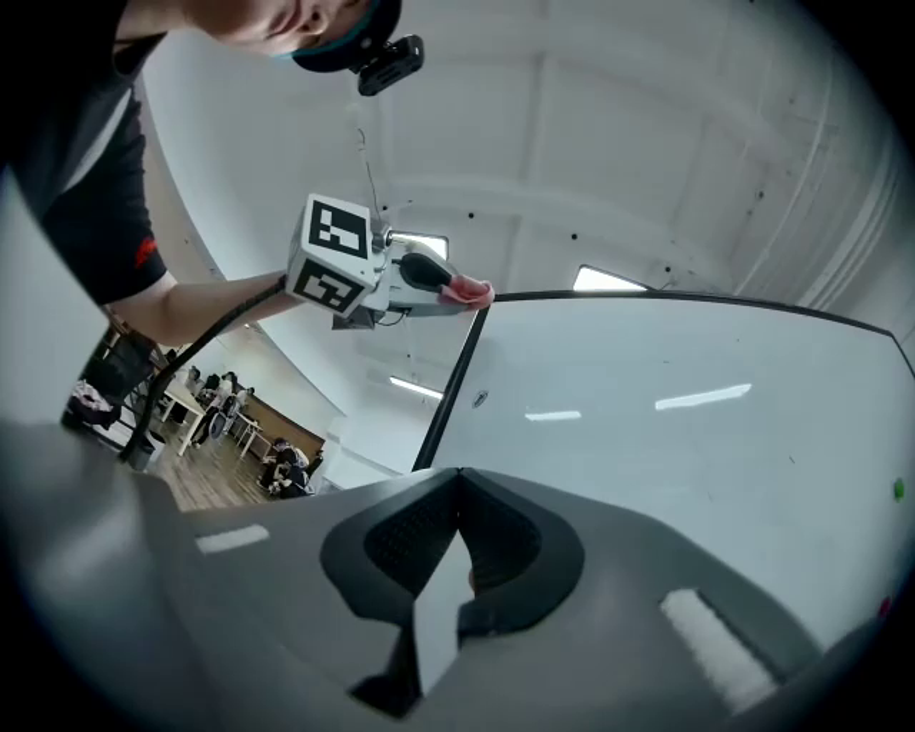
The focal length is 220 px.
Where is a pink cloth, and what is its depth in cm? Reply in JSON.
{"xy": [472, 293], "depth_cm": 25.9}
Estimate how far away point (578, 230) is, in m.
1.852
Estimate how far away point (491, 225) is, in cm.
211.1
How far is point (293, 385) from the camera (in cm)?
491.4
